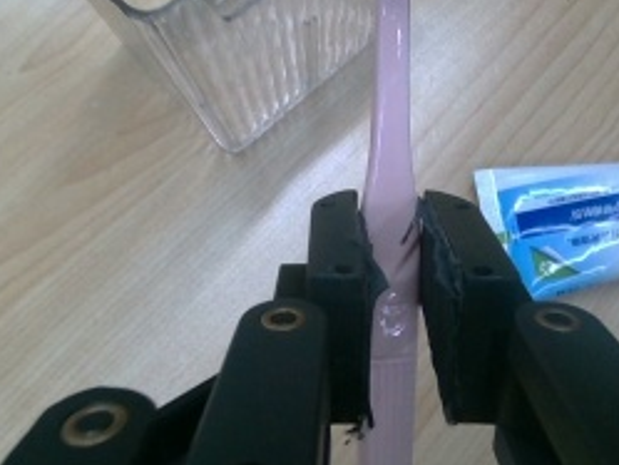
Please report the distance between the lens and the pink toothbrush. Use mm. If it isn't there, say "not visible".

Depth: 100 mm.

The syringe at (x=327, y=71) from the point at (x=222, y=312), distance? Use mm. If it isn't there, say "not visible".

not visible

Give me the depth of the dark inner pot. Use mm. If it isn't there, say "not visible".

not visible

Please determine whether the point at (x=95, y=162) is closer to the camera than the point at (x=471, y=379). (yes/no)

no

